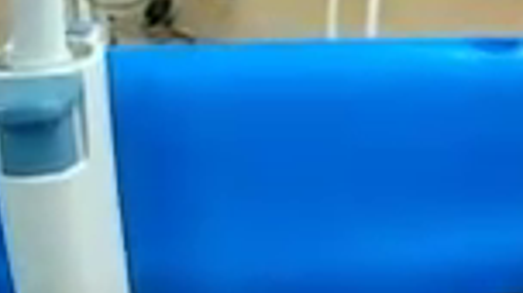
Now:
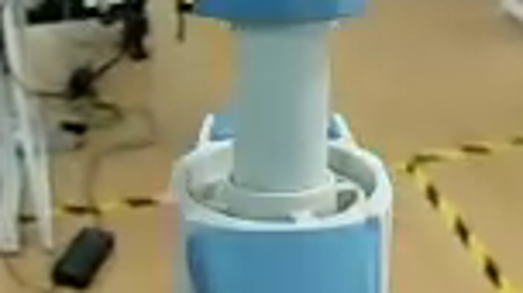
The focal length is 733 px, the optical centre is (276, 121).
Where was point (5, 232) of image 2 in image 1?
hidden
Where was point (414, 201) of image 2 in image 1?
hidden
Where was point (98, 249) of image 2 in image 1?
hidden
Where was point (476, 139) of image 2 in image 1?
out of view
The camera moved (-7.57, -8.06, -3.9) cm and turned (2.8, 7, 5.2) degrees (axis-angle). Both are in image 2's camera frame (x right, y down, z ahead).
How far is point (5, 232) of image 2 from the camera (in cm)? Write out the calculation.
In image 1: hidden, so can't triangulate
Depth by eye ≈ 182.6 cm
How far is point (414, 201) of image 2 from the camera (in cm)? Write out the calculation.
In image 1: hidden, so can't triangulate
Depth by eye ≈ 206.9 cm
